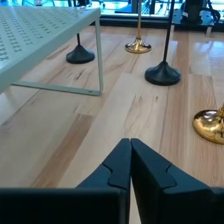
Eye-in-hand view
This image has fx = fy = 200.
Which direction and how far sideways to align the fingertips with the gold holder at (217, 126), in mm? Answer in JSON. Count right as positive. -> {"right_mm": 132}
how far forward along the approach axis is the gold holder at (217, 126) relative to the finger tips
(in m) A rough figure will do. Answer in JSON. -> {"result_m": 0.15}
